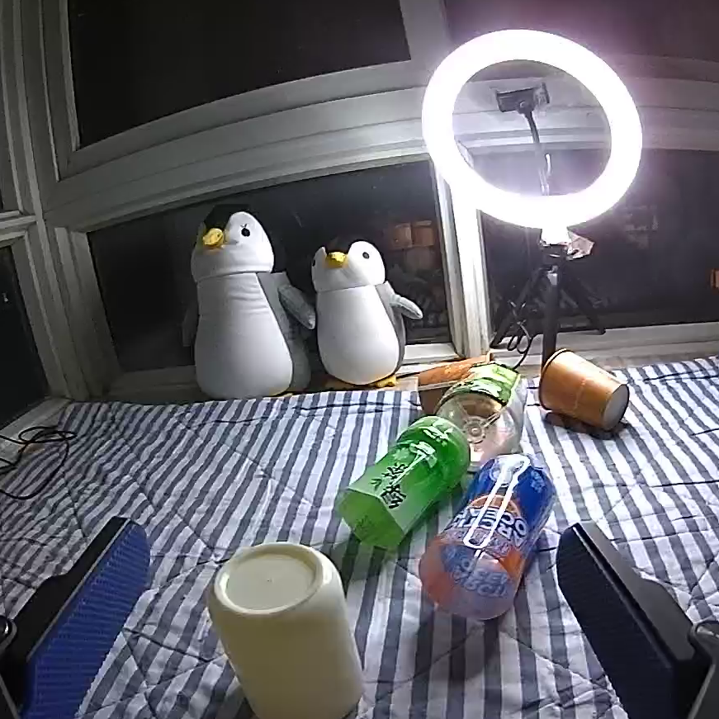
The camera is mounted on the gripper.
Prompt: Numbering them 1 and 2 from the right in this photo, which gets number 1, the brown paper cup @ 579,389 or the green bottle @ 400,485?
Response: the brown paper cup

Prompt: Looking from the camera, where would a wedge on the brown paper cup stop it from drifting sideways into the green bottle @ 400,485, right or left?
Response: left

